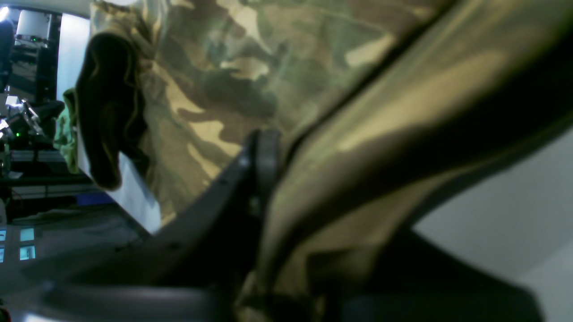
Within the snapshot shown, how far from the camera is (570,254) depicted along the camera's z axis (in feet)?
0.255

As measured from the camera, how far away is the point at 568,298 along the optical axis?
78mm

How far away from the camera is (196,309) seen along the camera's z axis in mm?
37

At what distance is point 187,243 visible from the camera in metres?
0.057

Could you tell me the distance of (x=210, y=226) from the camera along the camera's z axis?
2.50 inches
